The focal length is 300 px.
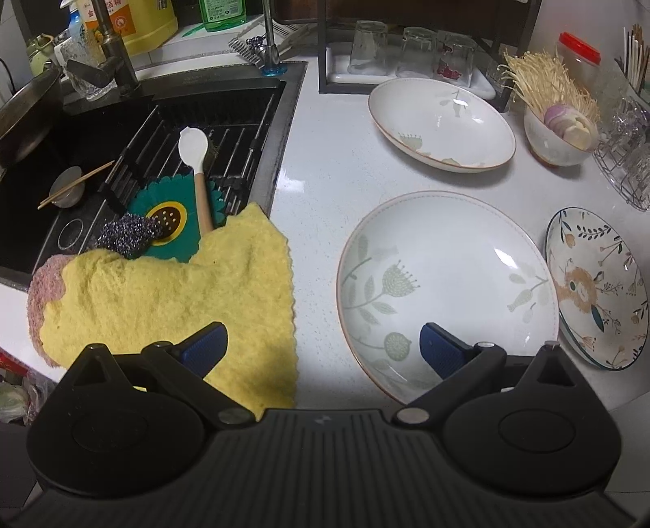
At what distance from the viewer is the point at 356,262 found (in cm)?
22.8

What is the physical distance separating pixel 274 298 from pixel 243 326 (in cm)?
3.3

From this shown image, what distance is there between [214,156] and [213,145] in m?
0.02

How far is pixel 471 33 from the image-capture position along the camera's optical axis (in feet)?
1.11

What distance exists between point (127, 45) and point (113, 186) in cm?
34.0

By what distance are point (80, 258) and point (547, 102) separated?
0.56m

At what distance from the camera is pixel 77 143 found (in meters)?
0.50

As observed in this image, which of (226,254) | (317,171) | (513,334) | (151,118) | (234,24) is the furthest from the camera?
(234,24)

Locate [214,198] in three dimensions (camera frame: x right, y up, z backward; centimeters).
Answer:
(-14.8, 7.8, -39.0)

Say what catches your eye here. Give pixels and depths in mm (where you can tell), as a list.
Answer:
- blue-rimmed floral plate (598, 285)
- yellow cloth (170, 301): 229 mm
- black sink (122, 162): 362 mm

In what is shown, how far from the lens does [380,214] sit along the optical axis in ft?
0.79

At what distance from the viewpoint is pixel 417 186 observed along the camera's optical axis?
0.30 m

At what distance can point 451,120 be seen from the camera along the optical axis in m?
0.35

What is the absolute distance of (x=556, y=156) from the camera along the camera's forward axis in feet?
0.94

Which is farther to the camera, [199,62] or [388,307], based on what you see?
[199,62]

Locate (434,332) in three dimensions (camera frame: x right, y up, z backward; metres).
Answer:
(0.051, -0.035, -0.131)

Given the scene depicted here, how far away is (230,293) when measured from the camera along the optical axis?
0.785 feet

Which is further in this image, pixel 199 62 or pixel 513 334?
pixel 199 62
